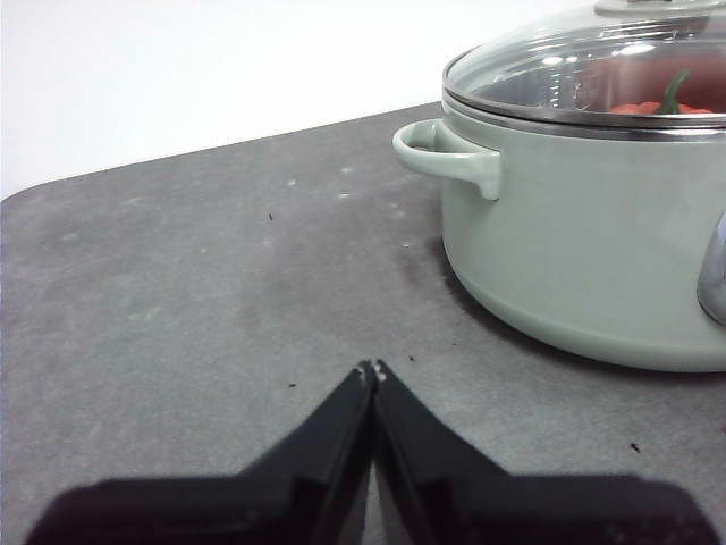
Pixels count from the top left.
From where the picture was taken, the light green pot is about two hundred thirty-two millimetres away.
